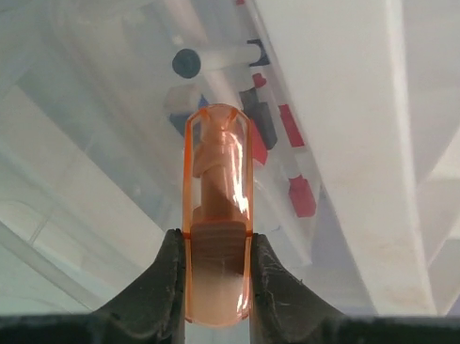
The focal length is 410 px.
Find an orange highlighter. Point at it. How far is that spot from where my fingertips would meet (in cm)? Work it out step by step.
Where the fingertips would meet: at (226, 244), depth ≈ 14.9 cm
Orange highlighter: at (218, 166), depth ≈ 13.1 cm
Forward = object depth - fingertip depth = 13.1 - 14.9 = -1.8 cm
Right of the fingertips ≈ -0.2 cm
Down from the fingertips ≈ -2.7 cm
Total distance = √(forward² + right² + down²) = √((-1.8)² + (-0.2)² + (-2.7)²) = 3.3 cm
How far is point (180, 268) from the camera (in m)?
0.11
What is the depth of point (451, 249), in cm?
23.6
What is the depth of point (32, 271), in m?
0.25
